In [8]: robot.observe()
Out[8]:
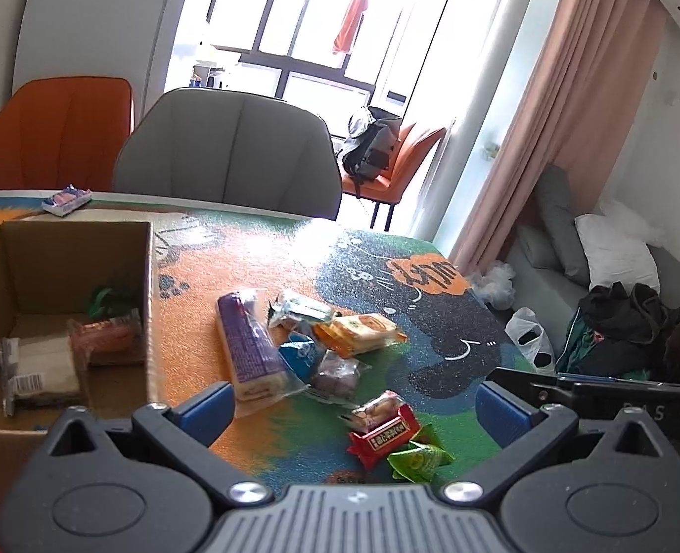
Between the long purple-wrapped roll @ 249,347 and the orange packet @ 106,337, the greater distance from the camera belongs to the long purple-wrapped roll.
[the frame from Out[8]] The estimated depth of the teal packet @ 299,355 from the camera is 12.2 in.
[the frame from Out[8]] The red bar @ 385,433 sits 10.7 in from the camera.
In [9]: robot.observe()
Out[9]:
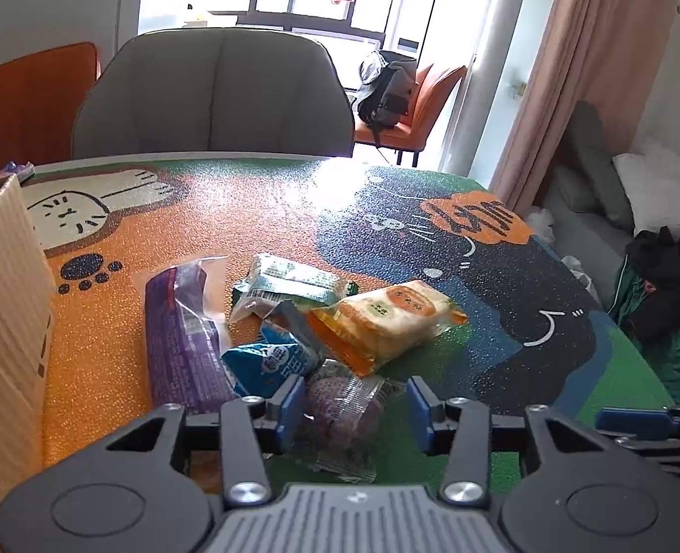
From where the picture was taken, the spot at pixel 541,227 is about 65.5 in away.
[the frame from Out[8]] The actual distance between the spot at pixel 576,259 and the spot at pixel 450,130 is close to 39.8 in.
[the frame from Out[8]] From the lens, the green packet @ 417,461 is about 9.8 in away.
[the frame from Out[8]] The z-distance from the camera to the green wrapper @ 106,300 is 10.4 in.
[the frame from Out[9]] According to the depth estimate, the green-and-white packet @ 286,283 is 8.5 in from the camera.
